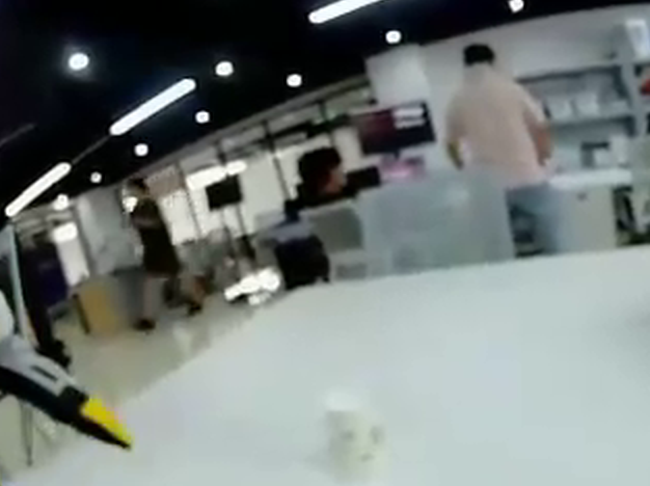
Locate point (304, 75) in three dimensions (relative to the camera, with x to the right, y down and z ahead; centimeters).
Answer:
(-19.6, -218.9, 548.0)

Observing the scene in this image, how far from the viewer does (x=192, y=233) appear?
5.40 meters

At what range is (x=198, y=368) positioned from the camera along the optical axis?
0.86 m

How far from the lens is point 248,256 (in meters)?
5.30

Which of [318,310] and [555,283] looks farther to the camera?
[318,310]

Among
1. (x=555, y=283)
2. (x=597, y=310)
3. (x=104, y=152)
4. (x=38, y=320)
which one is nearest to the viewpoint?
(x=597, y=310)

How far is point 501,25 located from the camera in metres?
4.48

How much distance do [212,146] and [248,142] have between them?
45.3 centimetres

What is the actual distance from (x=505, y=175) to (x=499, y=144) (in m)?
0.17

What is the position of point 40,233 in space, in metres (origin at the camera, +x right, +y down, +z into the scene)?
(-3.432, -0.237, 4.605)

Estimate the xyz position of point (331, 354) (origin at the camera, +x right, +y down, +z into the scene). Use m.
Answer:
(0.014, 0.199, 0.778)

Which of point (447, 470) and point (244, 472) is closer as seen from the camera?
point (447, 470)

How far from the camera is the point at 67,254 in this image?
473.7cm

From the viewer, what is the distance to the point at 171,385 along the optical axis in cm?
79.9

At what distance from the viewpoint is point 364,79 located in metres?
5.46

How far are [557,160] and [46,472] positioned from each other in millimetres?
5087

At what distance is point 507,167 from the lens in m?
2.23

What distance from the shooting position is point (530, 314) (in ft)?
2.37

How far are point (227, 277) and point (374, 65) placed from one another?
127.47 inches

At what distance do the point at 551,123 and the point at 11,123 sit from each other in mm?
4989

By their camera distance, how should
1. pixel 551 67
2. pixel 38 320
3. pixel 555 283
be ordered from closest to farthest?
1. pixel 38 320
2. pixel 555 283
3. pixel 551 67

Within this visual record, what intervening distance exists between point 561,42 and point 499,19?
0.78m

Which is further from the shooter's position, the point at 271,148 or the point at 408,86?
the point at 271,148
